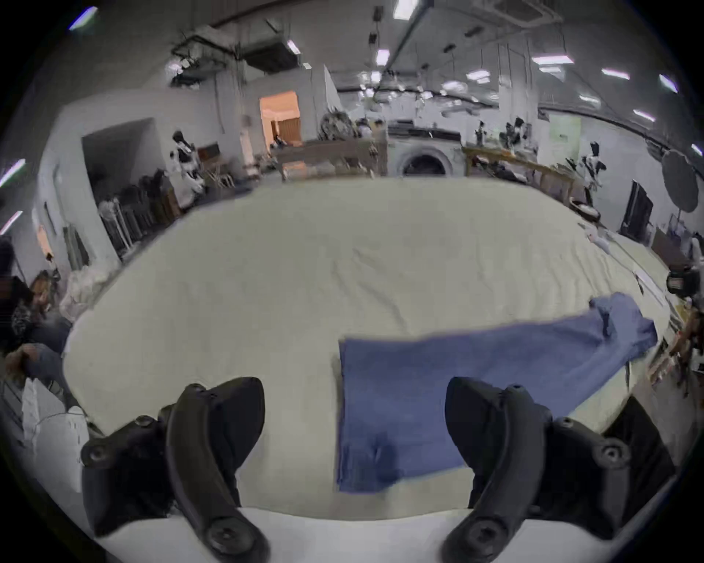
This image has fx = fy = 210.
Question: I'm trying to tell which is farther from the camera, pixel (436, 331) or pixel (476, 244).
1. pixel (476, 244)
2. pixel (436, 331)
Answer: 1

Question: Distance of pixel (513, 171) from the lens?
1. 5766 mm
2. 2702 mm
3. 1266 mm
4. 593 mm
Answer: 3

Question: Pixel (381, 390) or pixel (237, 278), farther from camera?
1. pixel (237, 278)
2. pixel (381, 390)
Answer: 1

Question: I'm trying to tell which is farther from the camera, pixel (288, 315) or pixel (222, 279).
1. pixel (222, 279)
2. pixel (288, 315)
Answer: 1

Question: Can you estimate how far pixel (222, 279) is from pixel (381, 390)?
1. 416 mm
2. 652 mm
Answer: 1

